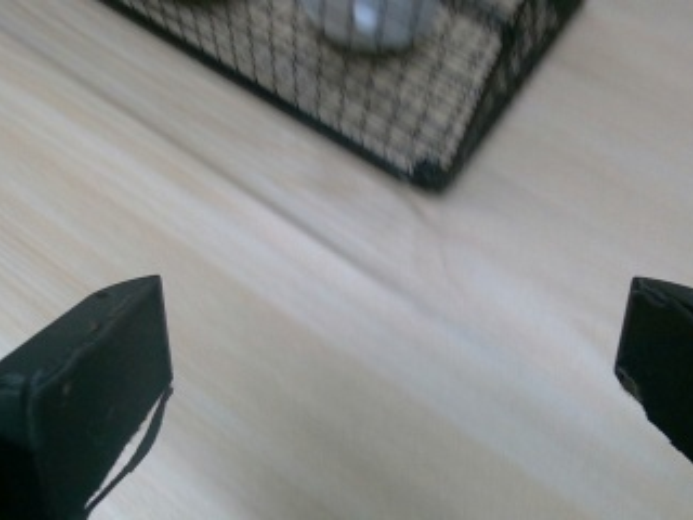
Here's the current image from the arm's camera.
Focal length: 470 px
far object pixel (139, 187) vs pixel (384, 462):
Pixel (139, 187)
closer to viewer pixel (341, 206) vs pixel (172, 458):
Pixel (172, 458)
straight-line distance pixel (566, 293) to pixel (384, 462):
0.11 m
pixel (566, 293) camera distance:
0.21 m
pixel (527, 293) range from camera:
0.21 m
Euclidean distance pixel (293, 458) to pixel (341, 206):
0.11 m
